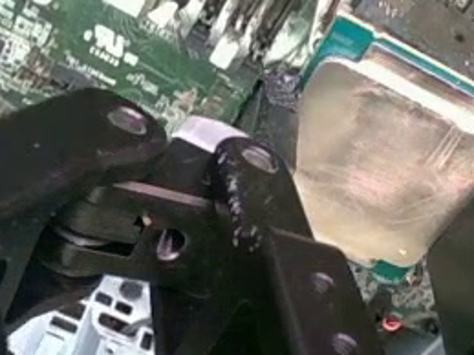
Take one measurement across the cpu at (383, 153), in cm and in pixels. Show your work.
Actual size ~ 4.0 cm
Endpoints: (298, 106), (466, 199)
Size in pixels = sqrt((466 - 298)**2 + (199 - 106)**2) = 192 px
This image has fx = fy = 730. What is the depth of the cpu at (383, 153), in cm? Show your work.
Distance = focal length * actual size / size in pixels = 730 * 4.0 / 192 = 15.2 cm
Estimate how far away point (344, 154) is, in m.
0.146
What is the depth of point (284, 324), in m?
0.079
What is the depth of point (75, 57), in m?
0.265
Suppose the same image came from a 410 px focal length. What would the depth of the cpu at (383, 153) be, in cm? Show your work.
Distance = focal length * actual size / size in pixels = 410 * 4.0 / 192 = 8.5 cm
